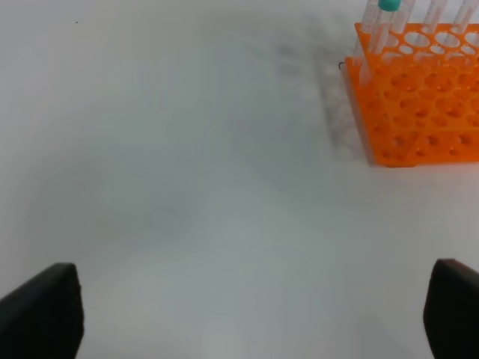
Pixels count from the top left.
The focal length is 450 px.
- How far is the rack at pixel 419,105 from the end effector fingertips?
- 8.6 in
